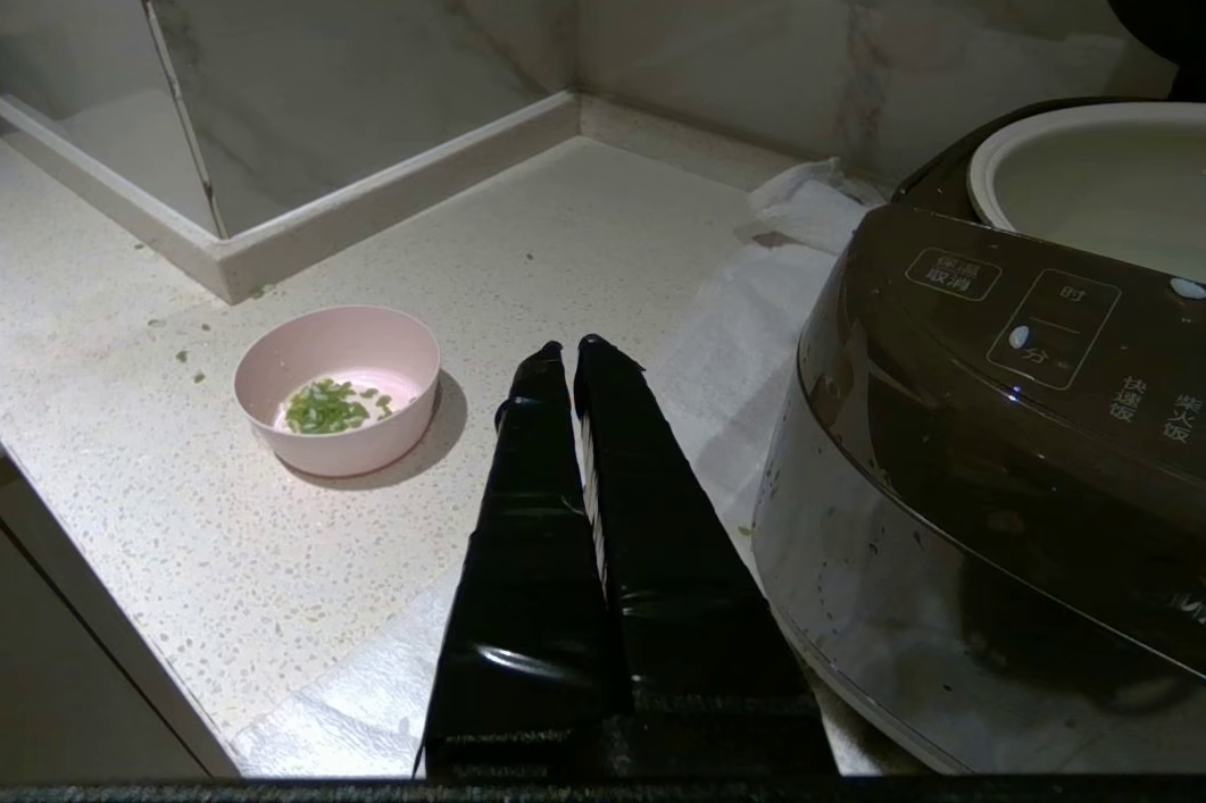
The true width of the bowl is 11.6 cm.
The camera sees the lid at a depth of 34.6 cm.
The depth of the bowl is 39.2 cm.
For the cooker versus the pot, the deeper object is the pot.
